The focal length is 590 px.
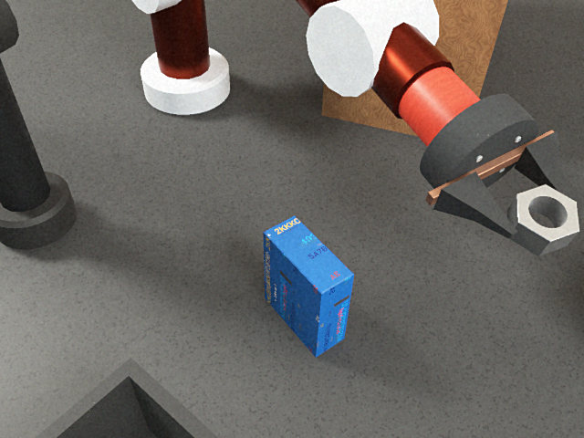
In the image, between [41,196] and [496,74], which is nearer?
[41,196]

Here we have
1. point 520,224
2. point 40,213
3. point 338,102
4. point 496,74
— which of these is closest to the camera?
point 520,224

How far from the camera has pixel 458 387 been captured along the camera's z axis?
425mm

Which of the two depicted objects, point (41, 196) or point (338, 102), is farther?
point (338, 102)

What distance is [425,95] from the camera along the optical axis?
0.419 metres

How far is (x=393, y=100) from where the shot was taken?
43.7cm

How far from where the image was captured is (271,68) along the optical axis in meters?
0.709

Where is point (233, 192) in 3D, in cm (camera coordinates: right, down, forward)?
(-5.6, -2.6, 56.0)

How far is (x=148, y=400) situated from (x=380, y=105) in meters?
0.392

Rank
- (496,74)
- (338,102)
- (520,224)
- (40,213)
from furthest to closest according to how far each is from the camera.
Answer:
1. (496,74)
2. (338,102)
3. (40,213)
4. (520,224)

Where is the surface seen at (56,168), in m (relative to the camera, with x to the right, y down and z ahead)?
(-0.233, -0.050, 0.579)

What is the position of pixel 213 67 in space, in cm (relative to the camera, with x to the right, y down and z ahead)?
(-8.7, -16.7, 64.6)

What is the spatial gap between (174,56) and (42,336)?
311 mm

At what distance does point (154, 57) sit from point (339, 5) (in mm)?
291

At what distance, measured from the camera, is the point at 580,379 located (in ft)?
1.415

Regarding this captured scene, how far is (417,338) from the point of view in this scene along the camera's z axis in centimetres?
45.3

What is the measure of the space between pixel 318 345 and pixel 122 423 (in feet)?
0.474

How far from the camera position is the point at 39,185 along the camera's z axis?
1.593ft

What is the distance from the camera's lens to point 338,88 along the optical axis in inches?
18.93

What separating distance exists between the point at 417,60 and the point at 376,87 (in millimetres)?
39

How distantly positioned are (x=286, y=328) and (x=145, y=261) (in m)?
0.137

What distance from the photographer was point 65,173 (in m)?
0.573

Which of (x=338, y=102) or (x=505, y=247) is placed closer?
(x=505, y=247)
